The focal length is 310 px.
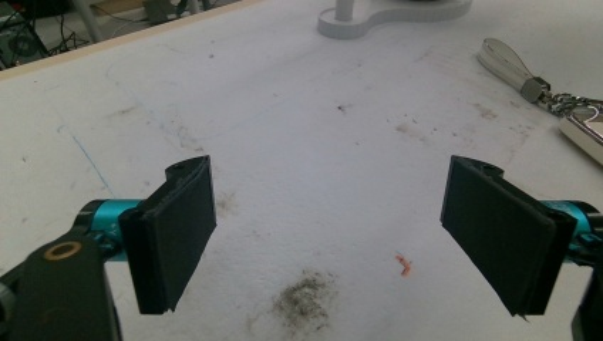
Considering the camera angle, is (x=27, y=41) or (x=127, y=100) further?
(x=27, y=41)

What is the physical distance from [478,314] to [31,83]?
39.2cm

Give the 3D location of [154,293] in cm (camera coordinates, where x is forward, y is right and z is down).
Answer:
(7.1, -3.4, 2.8)

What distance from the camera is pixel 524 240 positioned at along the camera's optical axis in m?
0.071

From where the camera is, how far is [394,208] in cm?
18.4

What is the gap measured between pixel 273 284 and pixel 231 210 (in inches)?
2.08

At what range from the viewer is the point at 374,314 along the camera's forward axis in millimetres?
142

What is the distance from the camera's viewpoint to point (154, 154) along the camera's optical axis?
0.217 metres

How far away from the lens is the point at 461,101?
260 mm

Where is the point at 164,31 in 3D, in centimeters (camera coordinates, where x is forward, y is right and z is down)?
(36.5, -16.3, -16.5)

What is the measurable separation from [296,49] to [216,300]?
266 mm

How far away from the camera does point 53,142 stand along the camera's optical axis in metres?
0.227

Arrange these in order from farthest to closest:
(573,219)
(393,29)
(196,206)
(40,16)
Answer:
(40,16)
(393,29)
(196,206)
(573,219)

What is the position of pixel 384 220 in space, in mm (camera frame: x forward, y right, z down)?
(177, 48, 29)

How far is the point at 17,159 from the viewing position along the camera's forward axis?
21.5 centimetres

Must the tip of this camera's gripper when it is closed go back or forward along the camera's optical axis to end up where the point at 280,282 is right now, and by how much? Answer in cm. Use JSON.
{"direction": "forward", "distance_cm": 3.9}

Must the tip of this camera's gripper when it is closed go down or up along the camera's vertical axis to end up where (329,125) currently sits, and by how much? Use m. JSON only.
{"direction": "up", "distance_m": 0.042}

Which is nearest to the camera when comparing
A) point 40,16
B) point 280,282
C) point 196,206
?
point 196,206

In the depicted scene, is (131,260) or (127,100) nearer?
(131,260)

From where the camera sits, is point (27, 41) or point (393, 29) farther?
point (27, 41)

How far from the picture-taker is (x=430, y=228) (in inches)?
6.83

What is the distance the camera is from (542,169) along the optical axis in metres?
0.204

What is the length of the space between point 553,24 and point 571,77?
0.137m

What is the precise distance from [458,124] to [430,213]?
9.7 cm

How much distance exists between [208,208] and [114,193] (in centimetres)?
12.9

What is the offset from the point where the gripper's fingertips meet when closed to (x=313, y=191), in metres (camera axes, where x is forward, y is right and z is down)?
(0.080, -0.002, 0.005)

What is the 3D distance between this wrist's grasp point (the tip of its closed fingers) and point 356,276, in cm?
6.4
